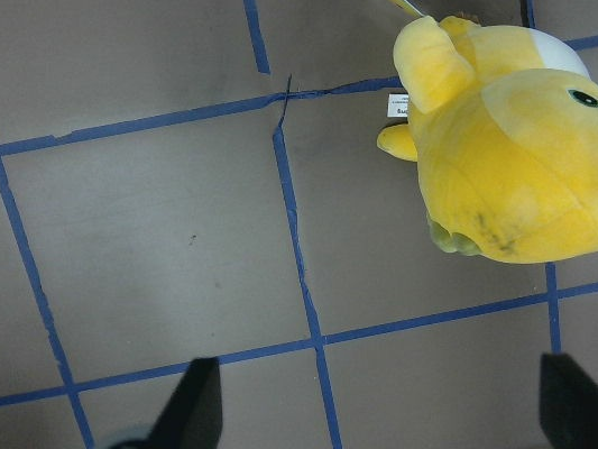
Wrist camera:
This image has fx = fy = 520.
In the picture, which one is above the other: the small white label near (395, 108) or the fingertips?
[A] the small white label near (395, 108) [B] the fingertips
[A] the small white label near (395, 108)

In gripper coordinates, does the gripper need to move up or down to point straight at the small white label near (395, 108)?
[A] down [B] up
[B] up

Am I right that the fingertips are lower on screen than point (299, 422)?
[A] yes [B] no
[B] no

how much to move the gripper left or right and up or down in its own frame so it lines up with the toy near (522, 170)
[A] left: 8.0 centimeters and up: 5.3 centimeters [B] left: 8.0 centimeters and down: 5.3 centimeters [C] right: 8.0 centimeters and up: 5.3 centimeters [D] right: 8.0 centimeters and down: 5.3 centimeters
[C] right: 8.0 centimeters and up: 5.3 centimeters

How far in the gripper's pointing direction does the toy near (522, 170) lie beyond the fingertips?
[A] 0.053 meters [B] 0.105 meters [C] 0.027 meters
[B] 0.105 meters

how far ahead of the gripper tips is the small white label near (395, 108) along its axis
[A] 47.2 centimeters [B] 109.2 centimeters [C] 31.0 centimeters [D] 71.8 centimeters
[C] 31.0 centimeters

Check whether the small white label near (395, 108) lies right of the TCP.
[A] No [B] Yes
[B] Yes

